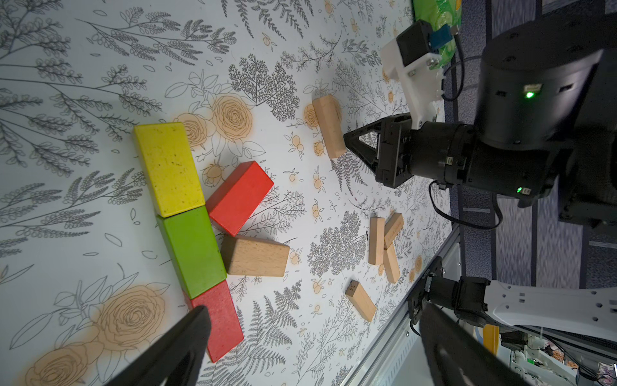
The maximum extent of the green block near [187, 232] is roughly 6 cm.
